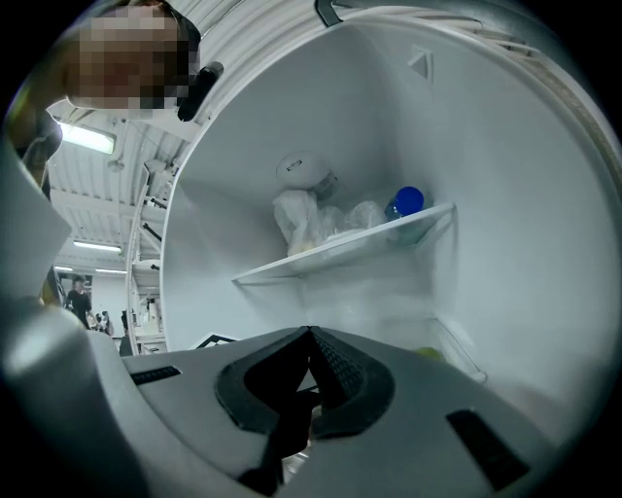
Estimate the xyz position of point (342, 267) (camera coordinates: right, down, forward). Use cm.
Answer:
(10.0, 5.3, 46.3)

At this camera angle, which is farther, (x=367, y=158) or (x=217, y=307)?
(x=367, y=158)

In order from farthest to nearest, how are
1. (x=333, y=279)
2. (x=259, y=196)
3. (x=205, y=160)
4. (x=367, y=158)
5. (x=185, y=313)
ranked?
(x=333, y=279)
(x=259, y=196)
(x=367, y=158)
(x=205, y=160)
(x=185, y=313)

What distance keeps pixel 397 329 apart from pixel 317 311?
26.2cm

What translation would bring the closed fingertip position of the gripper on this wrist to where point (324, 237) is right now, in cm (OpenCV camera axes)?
(3.3, -8.1, 18.9)

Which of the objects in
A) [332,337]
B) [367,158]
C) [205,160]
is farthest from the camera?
[367,158]

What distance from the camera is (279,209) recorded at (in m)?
0.35

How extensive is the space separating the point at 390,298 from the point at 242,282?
39.8 centimetres

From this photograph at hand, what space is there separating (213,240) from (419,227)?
403mm

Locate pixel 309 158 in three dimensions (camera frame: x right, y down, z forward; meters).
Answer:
(-0.004, -0.196, 0.276)

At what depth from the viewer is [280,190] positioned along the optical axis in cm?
35.7

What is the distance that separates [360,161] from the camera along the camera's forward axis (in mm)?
309

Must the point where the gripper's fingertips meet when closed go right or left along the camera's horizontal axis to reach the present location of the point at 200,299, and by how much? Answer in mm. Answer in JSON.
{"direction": "left", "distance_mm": 205}

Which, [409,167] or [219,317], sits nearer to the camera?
[409,167]

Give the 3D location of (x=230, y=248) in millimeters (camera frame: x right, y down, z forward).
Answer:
(-193, -7, 325)

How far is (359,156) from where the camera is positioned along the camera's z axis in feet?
0.95

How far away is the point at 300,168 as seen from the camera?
295 mm

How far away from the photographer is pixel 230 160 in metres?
0.24

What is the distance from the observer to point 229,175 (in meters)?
0.28

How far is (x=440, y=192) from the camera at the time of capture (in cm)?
13.9

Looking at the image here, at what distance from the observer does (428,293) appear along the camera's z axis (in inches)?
12.59

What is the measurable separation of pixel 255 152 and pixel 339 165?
19.2cm

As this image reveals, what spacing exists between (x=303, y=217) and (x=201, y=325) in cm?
30.9

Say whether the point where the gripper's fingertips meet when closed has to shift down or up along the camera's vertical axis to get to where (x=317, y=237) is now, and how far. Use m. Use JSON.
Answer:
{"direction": "up", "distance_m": 0.085}

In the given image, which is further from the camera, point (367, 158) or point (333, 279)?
point (333, 279)

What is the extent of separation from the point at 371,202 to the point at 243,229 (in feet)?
1.05

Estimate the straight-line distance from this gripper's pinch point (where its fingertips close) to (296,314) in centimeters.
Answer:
38.9
